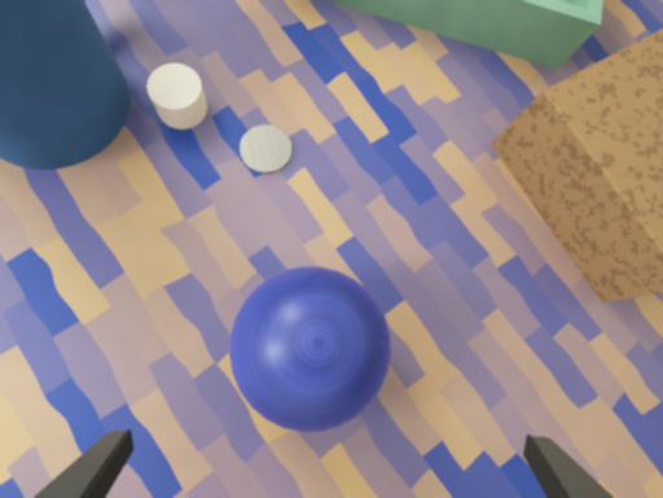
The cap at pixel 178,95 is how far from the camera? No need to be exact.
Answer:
18 centimeters
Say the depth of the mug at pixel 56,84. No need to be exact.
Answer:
15 centimeters
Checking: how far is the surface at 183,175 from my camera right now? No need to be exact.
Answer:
19 centimeters
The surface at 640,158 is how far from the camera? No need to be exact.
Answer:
17 centimeters
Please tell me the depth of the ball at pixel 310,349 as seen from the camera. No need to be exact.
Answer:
12 centimeters
